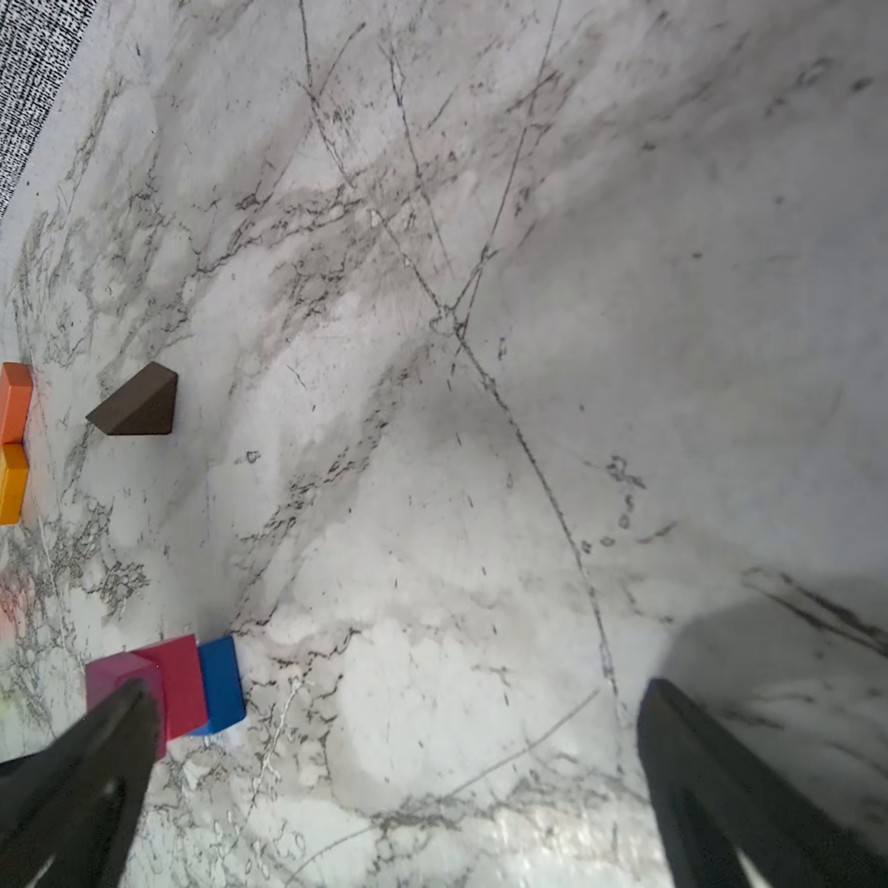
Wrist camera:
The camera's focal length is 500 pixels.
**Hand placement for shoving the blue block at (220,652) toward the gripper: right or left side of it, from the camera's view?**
left

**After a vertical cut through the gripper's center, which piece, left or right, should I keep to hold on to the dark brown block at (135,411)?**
left

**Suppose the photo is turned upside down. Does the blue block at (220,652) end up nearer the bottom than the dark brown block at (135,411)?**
no

